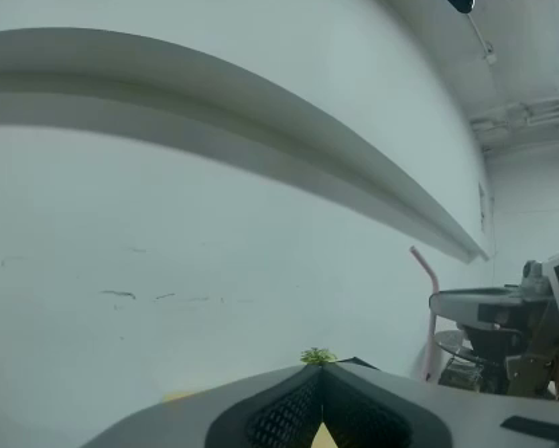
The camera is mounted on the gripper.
> How far into the scene is the spot at 465,148, counting from the camera in inches?
From the lens, the spot at 465,148 is about 53.7 in away.
> Tell me how far it is between the spot at 329,157 and the spot at 268,97. Report lengths in inches.
The spot at 268,97 lies at a distance from the spot at 329,157 of about 12.2 in.
> What's the length of the vector from the spot at 465,148 to the spot at 343,91 in inches?
The distance of the spot at 465,148 from the spot at 343,91 is about 66.5 in.
> Guess how far the spot at 184,346 is from the lens. Report lengths in inches.
From where the picture was taken, the spot at 184,346 is about 16.2 in away.
